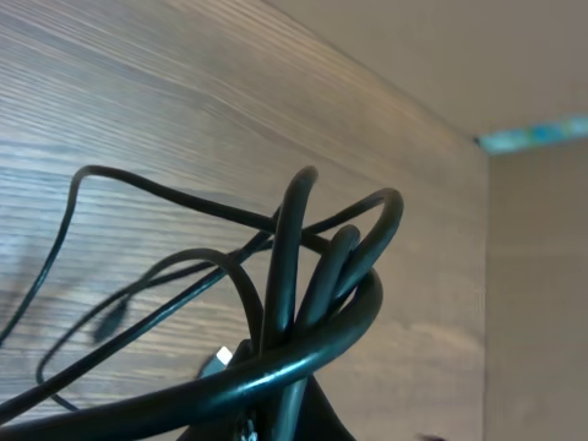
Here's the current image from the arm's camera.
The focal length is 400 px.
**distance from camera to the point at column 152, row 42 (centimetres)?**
Around 39.2 centimetres.

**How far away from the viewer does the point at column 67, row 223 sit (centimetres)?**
33.0 centimetres.

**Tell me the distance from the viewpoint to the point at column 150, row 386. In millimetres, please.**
About 363 millimetres.

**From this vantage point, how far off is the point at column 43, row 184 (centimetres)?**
It's 32.1 centimetres away.

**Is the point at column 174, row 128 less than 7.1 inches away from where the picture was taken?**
no

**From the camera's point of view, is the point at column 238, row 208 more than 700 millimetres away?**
no

